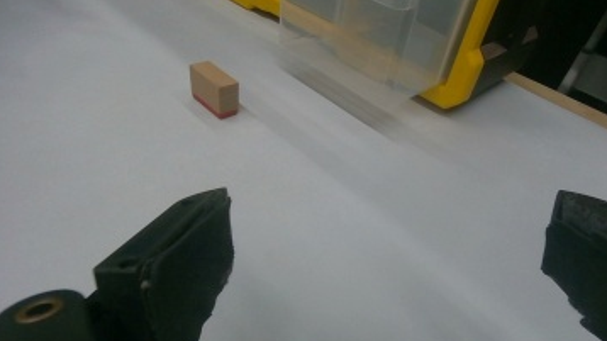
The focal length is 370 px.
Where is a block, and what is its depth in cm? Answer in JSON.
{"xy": [214, 87], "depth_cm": 23.3}
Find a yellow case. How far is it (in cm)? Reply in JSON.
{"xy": [468, 60], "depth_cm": 27.1}
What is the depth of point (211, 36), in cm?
34.1
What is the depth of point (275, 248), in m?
0.177
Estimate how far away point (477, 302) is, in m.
0.175
